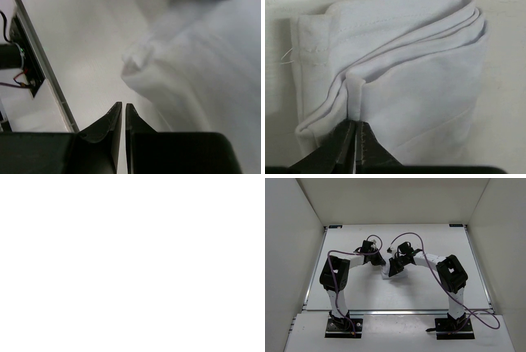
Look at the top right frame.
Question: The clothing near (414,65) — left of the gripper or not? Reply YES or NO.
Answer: NO

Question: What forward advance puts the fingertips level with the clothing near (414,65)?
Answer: around 44 mm

